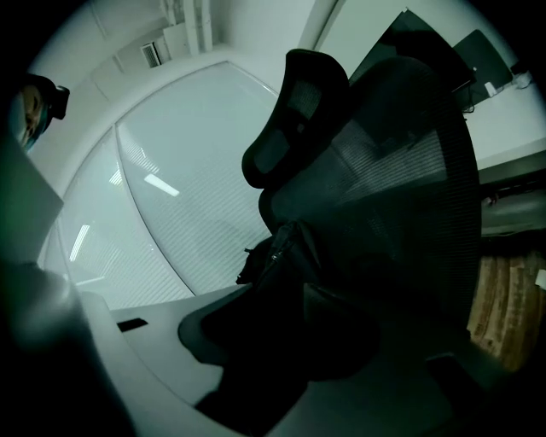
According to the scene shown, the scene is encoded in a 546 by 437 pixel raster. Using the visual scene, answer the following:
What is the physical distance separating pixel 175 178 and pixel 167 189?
0.072 m

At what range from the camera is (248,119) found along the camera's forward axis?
68.0 cm

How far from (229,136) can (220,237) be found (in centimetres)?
57.4

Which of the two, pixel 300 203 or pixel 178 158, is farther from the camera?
pixel 178 158

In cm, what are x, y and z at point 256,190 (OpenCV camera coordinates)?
(-8.9, -14.6, 64.4)

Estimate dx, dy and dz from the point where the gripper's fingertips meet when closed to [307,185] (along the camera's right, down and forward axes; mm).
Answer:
(87, -133, 190)

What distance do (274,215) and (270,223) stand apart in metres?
0.033

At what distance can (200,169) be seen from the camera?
1.980 ft

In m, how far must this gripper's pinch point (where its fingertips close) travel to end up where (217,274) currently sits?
0.578

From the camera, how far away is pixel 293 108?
0.220 metres

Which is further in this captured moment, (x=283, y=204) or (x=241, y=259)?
(x=241, y=259)

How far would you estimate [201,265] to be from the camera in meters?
0.561

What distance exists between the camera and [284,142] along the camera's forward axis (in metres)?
0.289

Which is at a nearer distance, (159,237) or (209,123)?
(159,237)

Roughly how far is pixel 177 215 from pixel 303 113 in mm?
678

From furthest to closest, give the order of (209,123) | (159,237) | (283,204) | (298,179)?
1. (209,123)
2. (159,237)
3. (283,204)
4. (298,179)

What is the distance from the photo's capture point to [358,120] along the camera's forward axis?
152 mm

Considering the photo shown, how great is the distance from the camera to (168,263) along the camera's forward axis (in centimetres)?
52.3

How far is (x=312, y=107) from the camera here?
7.26 inches

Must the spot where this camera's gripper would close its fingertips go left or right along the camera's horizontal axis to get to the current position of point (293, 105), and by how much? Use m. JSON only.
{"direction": "right", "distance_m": 0.049}

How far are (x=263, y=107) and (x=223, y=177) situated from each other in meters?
0.580

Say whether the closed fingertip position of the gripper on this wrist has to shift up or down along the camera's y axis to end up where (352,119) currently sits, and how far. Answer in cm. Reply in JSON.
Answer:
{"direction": "up", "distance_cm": 21.5}

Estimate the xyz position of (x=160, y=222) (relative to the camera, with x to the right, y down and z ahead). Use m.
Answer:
(-0.584, 0.016, 0.540)

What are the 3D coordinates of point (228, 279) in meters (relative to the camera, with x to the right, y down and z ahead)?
(-0.223, 0.295, 0.577)

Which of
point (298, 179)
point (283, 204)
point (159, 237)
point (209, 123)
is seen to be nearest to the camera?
point (298, 179)

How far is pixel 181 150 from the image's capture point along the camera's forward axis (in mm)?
590

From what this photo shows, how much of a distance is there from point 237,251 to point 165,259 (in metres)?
0.387
